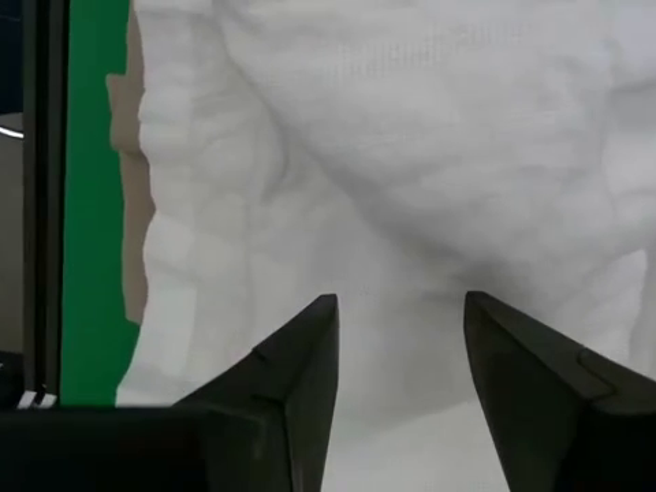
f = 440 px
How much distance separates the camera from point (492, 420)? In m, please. 0.087
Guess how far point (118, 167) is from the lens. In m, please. 0.241
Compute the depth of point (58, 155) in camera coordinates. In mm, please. 245
